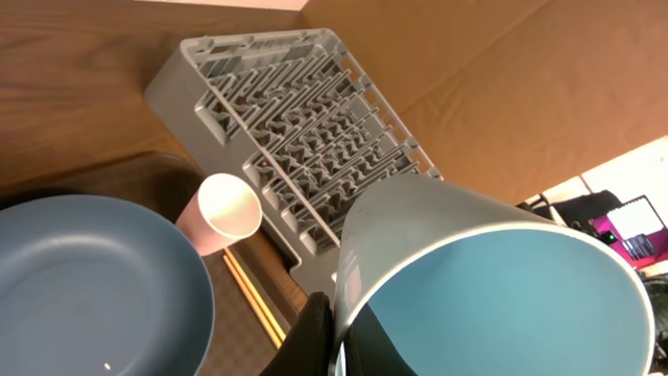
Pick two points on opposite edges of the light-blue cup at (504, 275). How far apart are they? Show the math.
Physical size ≈ 7.2 cm
Edge pixels: (339, 275), (637, 275)
Apparent size = 637 - 339 = 298 px
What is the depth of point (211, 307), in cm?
33.4
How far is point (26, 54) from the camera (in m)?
0.38
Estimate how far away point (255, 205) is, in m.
0.39
